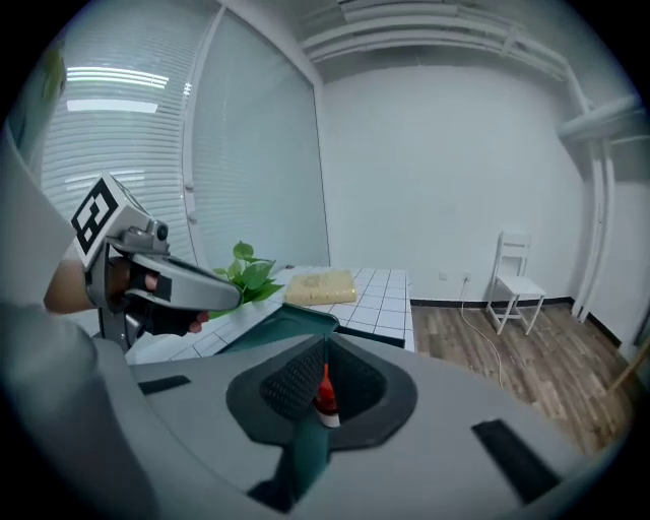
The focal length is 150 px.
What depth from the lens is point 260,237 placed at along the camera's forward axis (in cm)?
71.6

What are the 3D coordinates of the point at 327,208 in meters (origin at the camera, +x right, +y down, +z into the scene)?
(0.010, -0.479, 1.438)

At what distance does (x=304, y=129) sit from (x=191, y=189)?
3.424 ft

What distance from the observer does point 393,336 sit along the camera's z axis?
0.979 ft

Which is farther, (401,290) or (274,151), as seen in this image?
(274,151)

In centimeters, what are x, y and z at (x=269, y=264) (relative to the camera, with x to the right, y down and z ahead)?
(-12.6, 1.4, 32.9)

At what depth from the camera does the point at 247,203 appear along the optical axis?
63.2 cm

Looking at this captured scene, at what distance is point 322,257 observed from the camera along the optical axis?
4.462ft

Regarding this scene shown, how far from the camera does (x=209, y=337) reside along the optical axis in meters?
0.325

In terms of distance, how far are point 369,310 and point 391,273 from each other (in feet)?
0.951

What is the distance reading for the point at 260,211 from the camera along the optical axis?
2.318ft

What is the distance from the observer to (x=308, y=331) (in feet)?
0.837

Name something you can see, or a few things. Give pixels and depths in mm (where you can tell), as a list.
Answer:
- box (277, 326): 273 mm
- white chair (515, 281)
- bottle (325, 391)

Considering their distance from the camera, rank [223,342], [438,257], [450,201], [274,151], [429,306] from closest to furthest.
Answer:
[223,342]
[274,151]
[450,201]
[438,257]
[429,306]

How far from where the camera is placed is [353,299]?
450mm

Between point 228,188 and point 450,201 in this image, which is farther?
point 450,201

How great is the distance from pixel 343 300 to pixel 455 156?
165.5cm

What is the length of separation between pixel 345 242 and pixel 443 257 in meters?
1.002
